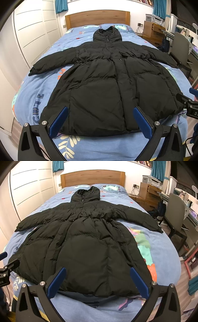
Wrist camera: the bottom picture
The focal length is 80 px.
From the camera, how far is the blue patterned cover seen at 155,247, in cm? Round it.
30 cm

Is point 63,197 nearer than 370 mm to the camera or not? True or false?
False

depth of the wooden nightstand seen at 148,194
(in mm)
1236 mm

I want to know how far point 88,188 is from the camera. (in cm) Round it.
116 cm

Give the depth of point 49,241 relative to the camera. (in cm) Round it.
25 cm

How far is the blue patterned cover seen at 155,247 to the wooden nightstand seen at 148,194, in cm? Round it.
172 cm

